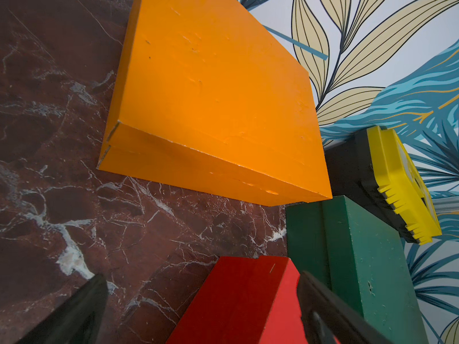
| TCP centering move for the orange box at pixel (x=212, y=125) (m) | 0.011 to the right / 0.040 up |
| the green shoebox lateral side vs the fingertips | right |
